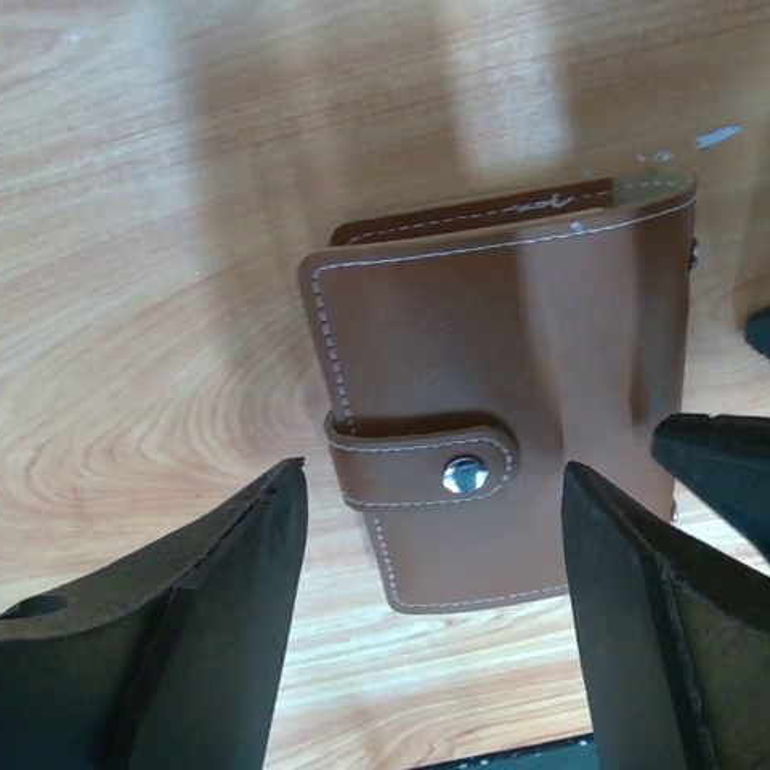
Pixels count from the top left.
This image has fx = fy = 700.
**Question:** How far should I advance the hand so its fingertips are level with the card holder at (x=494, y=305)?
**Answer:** 0.6in.

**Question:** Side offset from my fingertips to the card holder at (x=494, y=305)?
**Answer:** Right by 0.5in.

